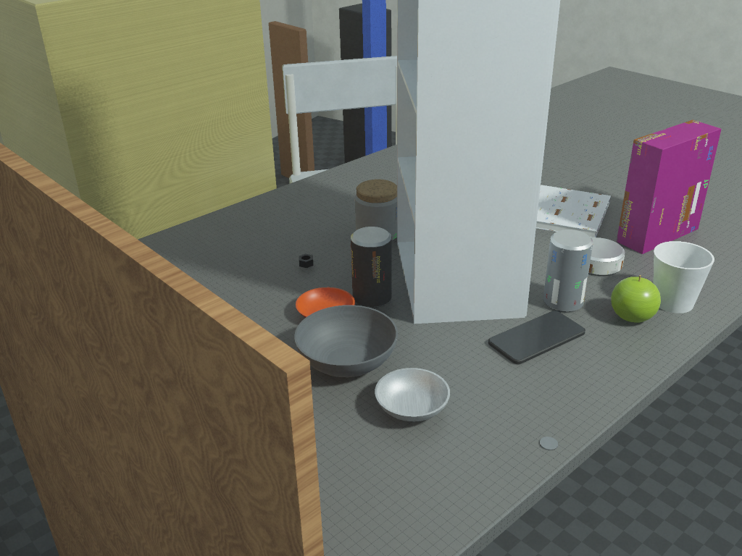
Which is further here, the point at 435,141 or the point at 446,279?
the point at 446,279

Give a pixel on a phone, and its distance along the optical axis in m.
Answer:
[536,337], 1.174 m

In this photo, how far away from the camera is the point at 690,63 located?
335.2 cm

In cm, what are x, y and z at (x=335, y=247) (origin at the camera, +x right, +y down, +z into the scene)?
(-6.7, -5.8, 144.7)

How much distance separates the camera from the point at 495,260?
117.4cm

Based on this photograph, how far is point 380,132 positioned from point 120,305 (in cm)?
292.1

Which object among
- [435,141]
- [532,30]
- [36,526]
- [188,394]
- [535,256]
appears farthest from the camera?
[36,526]

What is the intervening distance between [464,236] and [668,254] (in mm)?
369

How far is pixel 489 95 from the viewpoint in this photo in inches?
40.85

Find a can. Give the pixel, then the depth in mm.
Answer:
(567,270), 1201 mm

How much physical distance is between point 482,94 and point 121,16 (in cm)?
141.8

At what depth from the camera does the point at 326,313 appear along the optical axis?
3.857ft

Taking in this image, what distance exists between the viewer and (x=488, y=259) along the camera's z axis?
1.172 m

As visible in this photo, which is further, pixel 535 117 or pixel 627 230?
pixel 627 230

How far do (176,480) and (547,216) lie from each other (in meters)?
0.953

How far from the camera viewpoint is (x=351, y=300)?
1.253m

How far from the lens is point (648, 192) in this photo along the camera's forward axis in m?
1.347

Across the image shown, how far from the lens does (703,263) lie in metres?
1.233

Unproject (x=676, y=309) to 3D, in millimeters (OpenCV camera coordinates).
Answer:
(494, 51, 1233)
